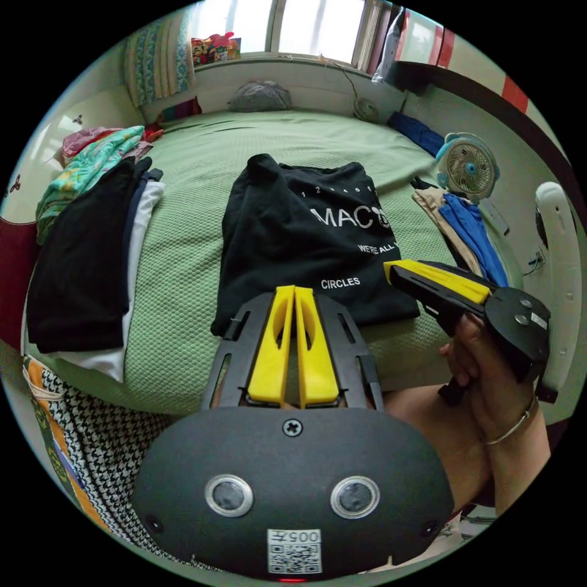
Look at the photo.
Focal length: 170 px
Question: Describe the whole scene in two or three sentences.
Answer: A fisheye view shows a bed with a green cover, with a black printed garment lying in the middle and piles of clothes on both sides. Two black grippers with yellow fingers are in the foreground, and a hand is holding the one on the right. A bright window is at the back, and a small fan sits on the right side of the bed.

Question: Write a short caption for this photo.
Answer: Handheld grippers over clothes on a bed

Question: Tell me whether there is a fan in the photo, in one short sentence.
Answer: Yes, there is a small fan on the right side of the bed.

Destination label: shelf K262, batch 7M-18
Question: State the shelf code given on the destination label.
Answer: The shelf code is K262.

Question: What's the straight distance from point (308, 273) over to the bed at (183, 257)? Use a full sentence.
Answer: Point (308, 273) and the bed at (183, 257) sit about 196 mm from each other.

